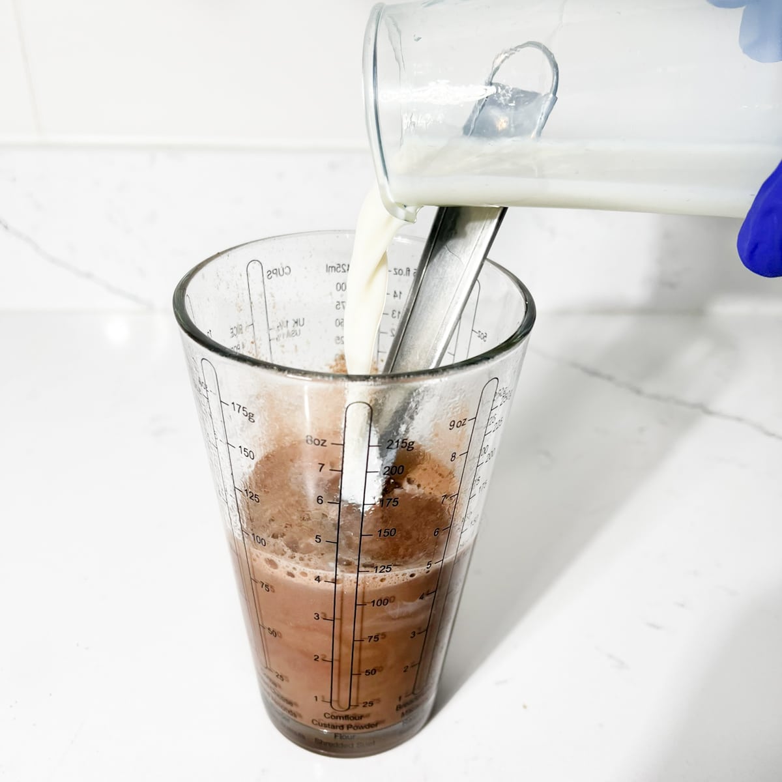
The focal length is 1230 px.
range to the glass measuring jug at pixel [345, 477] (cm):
35.3
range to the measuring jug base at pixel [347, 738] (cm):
40.9
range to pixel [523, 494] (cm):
54.0
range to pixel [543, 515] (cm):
52.7
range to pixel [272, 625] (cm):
39.1
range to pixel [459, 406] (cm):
35.1
